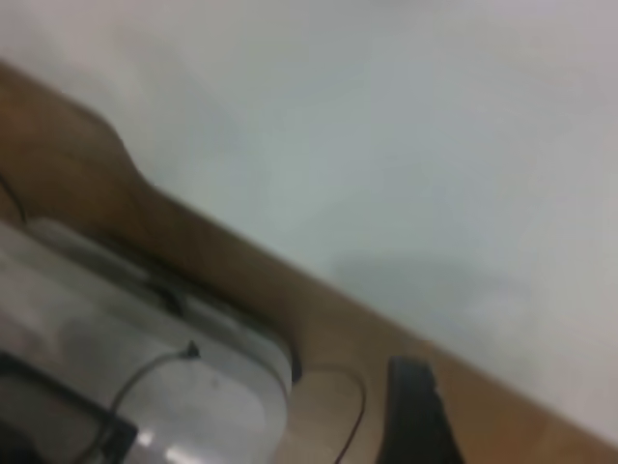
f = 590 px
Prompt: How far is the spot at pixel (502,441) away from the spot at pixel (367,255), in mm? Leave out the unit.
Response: 168

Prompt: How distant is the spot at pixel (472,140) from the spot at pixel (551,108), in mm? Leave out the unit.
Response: 60

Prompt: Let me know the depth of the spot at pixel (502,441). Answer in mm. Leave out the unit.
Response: 431

